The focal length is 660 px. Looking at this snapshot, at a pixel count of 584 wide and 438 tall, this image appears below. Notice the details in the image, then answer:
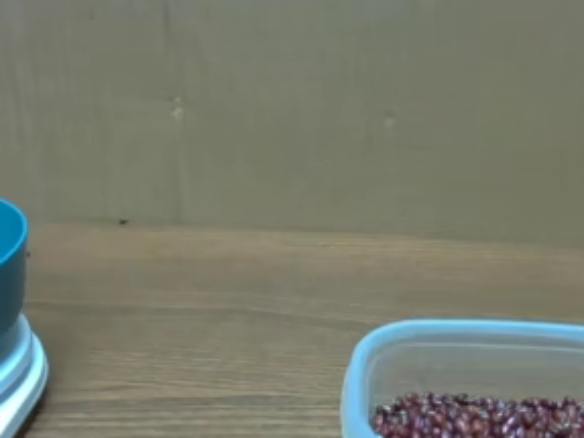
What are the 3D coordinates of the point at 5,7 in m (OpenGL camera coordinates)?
(-0.244, 0.180, -0.595)

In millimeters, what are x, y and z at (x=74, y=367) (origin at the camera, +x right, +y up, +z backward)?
(-140, -97, -436)

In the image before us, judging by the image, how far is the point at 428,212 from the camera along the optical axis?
1.997 ft

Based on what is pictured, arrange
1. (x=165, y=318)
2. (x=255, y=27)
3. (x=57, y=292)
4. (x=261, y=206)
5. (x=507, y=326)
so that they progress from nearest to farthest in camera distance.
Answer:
(x=507, y=326) < (x=165, y=318) < (x=57, y=292) < (x=255, y=27) < (x=261, y=206)

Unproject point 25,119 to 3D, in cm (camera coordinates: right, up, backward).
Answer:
(-24.3, 9.0, -63.2)

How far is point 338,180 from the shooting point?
61.0cm

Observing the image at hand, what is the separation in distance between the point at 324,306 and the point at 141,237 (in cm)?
20.9

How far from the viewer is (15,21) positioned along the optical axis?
1.962 feet

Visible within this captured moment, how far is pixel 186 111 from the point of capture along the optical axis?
60.6 centimetres

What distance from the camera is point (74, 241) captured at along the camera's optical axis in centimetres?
62.1

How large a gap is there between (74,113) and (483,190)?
14.89 inches

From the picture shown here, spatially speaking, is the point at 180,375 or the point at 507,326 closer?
the point at 507,326

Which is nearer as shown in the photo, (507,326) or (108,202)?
(507,326)

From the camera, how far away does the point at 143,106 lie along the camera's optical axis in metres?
0.61

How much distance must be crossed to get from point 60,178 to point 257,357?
12.29 inches

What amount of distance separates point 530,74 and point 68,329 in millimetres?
417

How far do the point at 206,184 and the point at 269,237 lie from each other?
0.08m

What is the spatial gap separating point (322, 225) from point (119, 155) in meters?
0.20

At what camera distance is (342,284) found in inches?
21.23

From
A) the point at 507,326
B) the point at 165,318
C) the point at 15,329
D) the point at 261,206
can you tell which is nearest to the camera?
the point at 507,326

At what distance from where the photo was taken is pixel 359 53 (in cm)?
56.5

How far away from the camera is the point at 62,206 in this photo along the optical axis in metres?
0.66

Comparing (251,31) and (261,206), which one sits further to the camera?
(261,206)
